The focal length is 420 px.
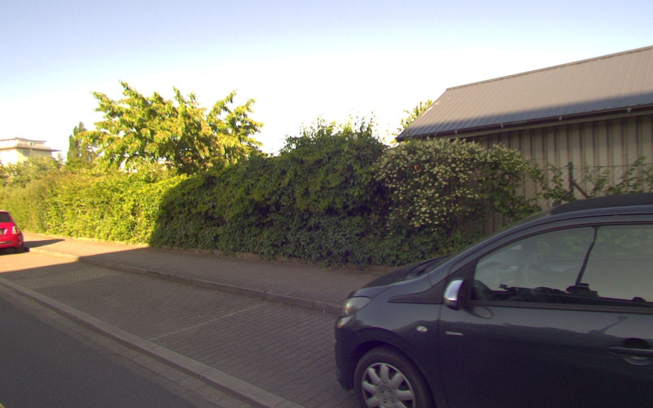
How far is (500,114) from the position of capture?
6496 millimetres

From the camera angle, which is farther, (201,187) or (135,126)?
(135,126)

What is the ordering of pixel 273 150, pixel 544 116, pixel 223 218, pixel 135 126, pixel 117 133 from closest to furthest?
pixel 544 116 < pixel 273 150 < pixel 223 218 < pixel 135 126 < pixel 117 133

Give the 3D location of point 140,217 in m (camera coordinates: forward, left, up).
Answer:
(12.87, 5.70, -0.39)

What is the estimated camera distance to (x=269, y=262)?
28.8ft

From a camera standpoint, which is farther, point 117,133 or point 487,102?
point 117,133

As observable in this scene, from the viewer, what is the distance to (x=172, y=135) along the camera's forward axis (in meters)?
12.4

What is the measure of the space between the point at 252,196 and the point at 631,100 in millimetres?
6519

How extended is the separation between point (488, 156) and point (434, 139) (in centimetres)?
126

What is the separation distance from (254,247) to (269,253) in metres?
0.58

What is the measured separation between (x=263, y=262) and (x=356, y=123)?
3.44 m

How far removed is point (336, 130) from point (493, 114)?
3316mm

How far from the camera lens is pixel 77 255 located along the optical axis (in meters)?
11.8

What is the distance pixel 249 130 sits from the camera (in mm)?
15572

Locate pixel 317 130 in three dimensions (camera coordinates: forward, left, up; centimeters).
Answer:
(869, 18, 149)

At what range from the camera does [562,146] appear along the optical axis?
6.23m

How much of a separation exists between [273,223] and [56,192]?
13.5 metres

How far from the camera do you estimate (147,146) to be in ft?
44.4

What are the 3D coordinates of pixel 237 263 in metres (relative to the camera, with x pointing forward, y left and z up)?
(8.91, 1.88, -1.23)

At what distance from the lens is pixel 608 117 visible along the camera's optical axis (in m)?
5.44

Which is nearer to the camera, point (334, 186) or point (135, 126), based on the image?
point (334, 186)

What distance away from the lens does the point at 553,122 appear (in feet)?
19.1

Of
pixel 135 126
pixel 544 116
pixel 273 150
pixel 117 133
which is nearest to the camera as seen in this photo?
pixel 544 116
